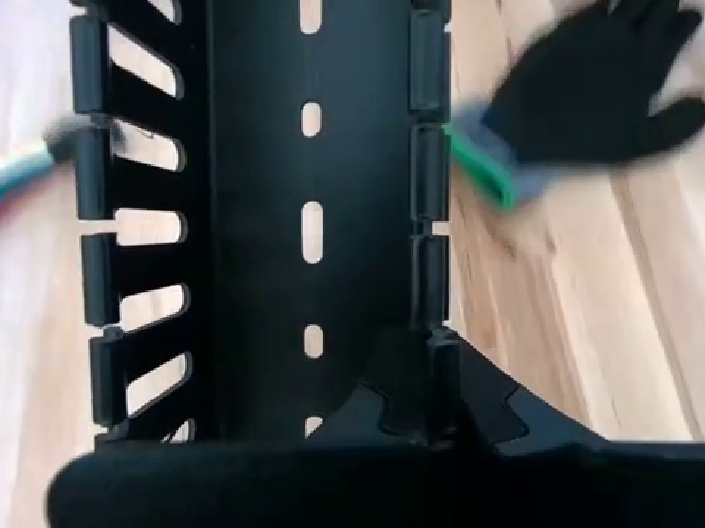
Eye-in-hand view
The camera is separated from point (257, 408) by 0.139 m.
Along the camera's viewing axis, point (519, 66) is 0.297 m out.
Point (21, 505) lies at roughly 0.209 m from the camera.
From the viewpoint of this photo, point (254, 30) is 0.131 m away.
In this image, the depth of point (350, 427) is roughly 0.062 m.
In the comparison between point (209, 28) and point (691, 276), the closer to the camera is point (209, 28).
